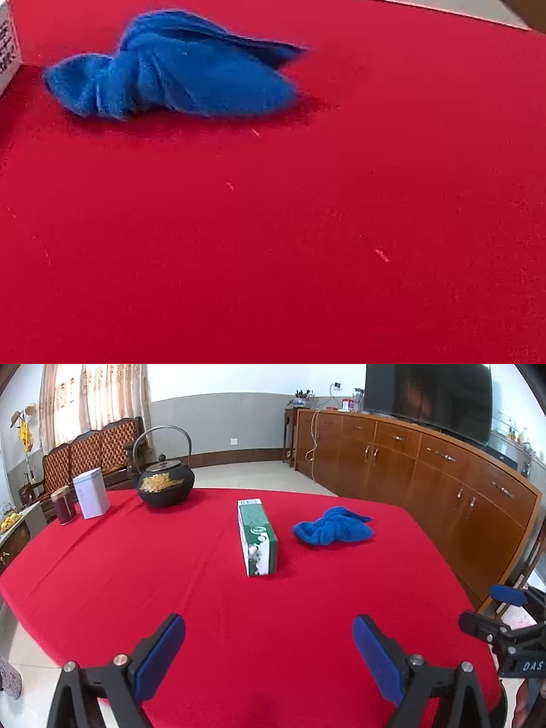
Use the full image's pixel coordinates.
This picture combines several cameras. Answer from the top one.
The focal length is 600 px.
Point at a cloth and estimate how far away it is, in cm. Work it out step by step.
Location: (173, 64)
Edge pixels: (172, 9), (174, 113)
Apparent size = √((174 − 172)² + (113 − 9)²) = 104 px
Actual size ≈ 5.7 cm
Distance = focal length × actual size / apparent size = 600 × 5.7 / 104 = 32.9 cm
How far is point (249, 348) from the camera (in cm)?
22.2
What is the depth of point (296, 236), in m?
0.264
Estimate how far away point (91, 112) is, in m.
0.326
